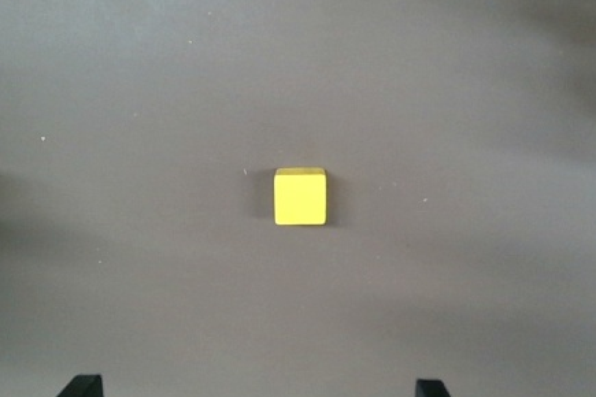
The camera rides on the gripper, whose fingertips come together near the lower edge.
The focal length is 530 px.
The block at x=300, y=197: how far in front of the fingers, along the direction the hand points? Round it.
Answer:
36 centimetres
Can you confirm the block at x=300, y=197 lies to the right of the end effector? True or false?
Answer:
true
